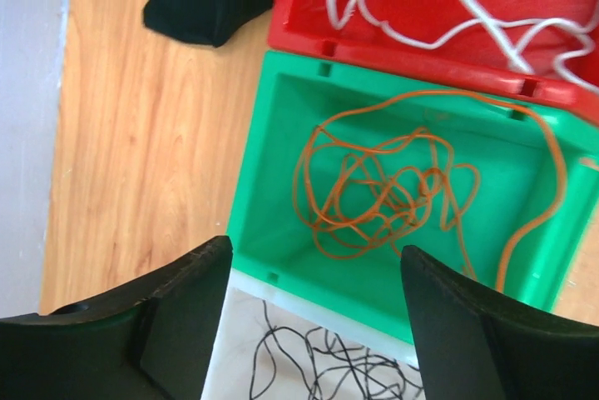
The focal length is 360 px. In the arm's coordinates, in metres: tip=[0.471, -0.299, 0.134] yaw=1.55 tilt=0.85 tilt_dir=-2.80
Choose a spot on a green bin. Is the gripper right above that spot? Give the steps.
Green bin: pixel (258, 192)
Spot straight below the gripper: (373, 219)
Offset right in the picture ≈ -0.051 m
Offset up in the picture ≈ 0.020 m
Picture right, in the arm's axes = (cos(yaw), sin(yaw)) = (cos(1.55), sin(1.55)) = (0.021, 1.000)
Picture up, in the arm's axes = (-sin(yaw), cos(yaw)) = (-1.000, 0.021)
Move = offset right × picture right + offset up × picture up = -0.051 × (0.021, 1.000) + 0.020 × (-1.000, 0.021) = (-0.021, -0.051) m
New position = tip + move = (0.471, -0.299) + (-0.021, -0.051) = (0.450, -0.350) m
Distance to move = √((-0.021)² + (-0.051)²) = 0.055 m
Lined up (within 0.02 m)? 0.055 ≥ 0.02, so no
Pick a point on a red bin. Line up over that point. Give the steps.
Red bin: pixel (457, 70)
Spot straight below the gripper: (373, 219)
Offset right in the picture ≈ 0.050 m
Offset up in the picture ≈ 0.077 m
Picture right, in the arm's axes = (cos(yaw), sin(yaw)) = (cos(1.55), sin(1.55)) = (0.021, 1.000)
Picture up, in the arm's axes = (-sin(yaw), cos(yaw)) = (-1.000, 0.021)
Move = offset right × picture right + offset up × picture up = 0.050 × (0.021, 1.000) + 0.077 × (-1.000, 0.021) = (-0.076, 0.052) m
New position = tip + move = (0.471, -0.299) + (-0.076, 0.052) = (0.395, -0.247) m
Distance to move = √((-0.076)² + 0.052²) = 0.092 m
Lined up before moving (within 0.02 m)? 0.092 ≥ 0.02, so no
